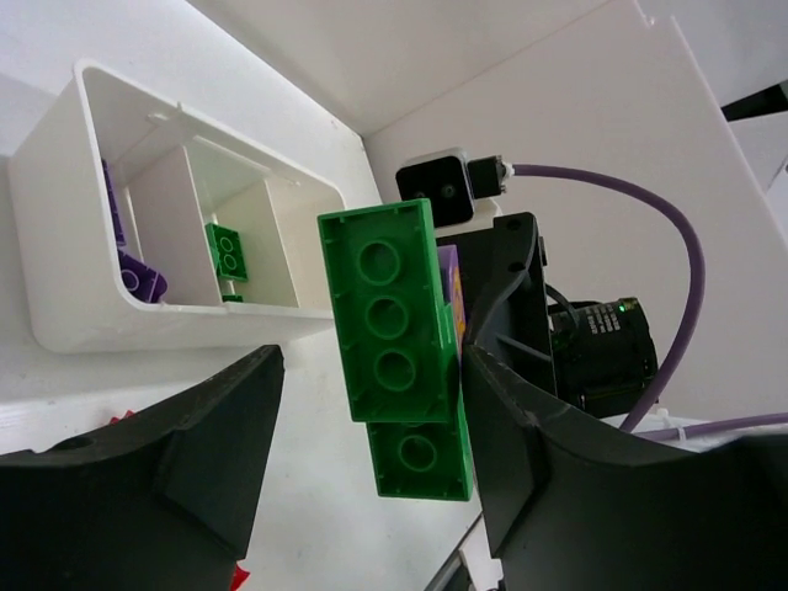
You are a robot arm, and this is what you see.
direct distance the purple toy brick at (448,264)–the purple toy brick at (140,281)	8.7 in
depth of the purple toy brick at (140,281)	11.6 in
